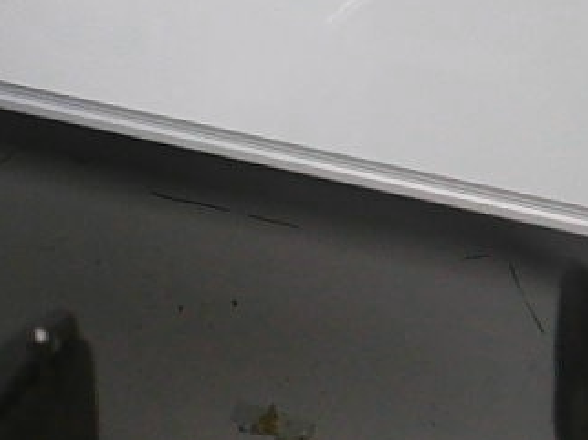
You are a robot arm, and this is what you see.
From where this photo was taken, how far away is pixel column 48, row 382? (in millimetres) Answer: 91 mm.
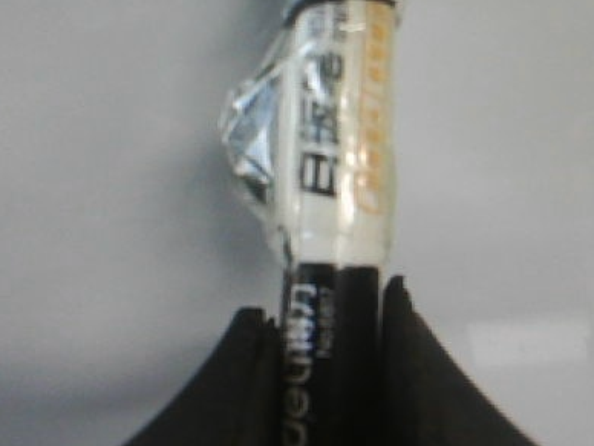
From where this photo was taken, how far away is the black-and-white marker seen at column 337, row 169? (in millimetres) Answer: 109 mm.
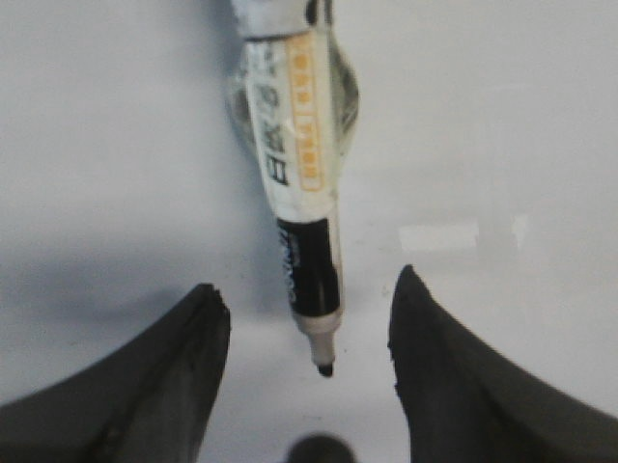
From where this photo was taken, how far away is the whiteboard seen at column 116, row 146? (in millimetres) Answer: 123 mm.
